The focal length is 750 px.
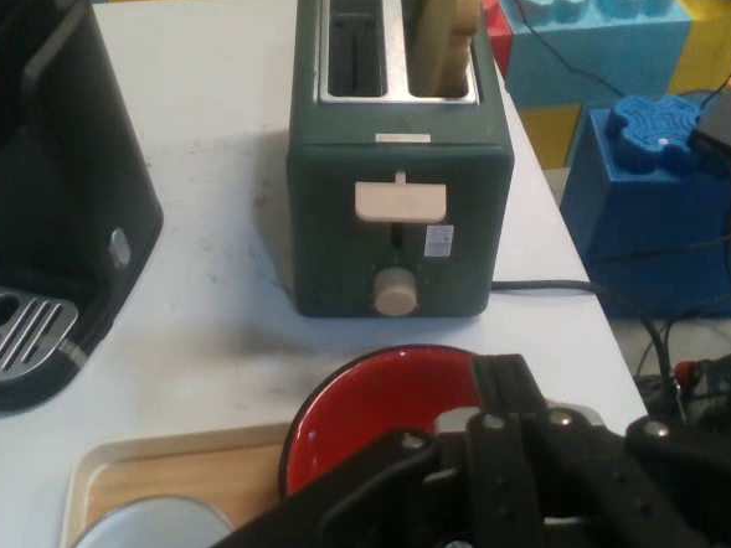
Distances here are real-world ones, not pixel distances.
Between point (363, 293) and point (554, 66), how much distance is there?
36.57 inches

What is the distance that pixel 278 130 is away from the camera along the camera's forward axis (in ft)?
2.151

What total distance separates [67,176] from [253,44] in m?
0.341

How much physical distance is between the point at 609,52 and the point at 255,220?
0.908 meters

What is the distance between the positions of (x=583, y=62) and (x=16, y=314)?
106.5 centimetres

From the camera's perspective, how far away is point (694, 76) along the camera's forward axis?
131.7cm

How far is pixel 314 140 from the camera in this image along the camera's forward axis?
0.408 meters

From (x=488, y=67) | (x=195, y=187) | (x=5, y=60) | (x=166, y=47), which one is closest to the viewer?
(x=5, y=60)

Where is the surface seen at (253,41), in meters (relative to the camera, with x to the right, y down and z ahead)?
(-0.110, -0.229, 0.740)

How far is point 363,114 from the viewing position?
16.69 inches

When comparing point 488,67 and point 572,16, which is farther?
point 572,16

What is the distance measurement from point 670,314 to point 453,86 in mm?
924

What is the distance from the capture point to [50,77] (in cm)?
41.2

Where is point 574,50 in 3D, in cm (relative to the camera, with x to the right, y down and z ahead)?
(35.0, -37.7, 127.1)

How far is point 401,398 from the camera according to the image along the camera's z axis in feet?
1.525

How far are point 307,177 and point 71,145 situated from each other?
144 millimetres

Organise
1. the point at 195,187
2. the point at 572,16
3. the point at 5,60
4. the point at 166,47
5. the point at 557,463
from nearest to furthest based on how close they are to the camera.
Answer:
1. the point at 557,463
2. the point at 5,60
3. the point at 195,187
4. the point at 166,47
5. the point at 572,16

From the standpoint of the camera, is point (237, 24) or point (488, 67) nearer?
point (488, 67)

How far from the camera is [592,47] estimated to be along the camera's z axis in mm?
1265

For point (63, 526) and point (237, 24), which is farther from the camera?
point (237, 24)

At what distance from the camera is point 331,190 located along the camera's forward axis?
1.402ft

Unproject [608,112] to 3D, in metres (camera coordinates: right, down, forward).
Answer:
(0.357, -0.238, 1.110)

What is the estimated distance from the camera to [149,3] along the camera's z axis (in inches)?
30.64
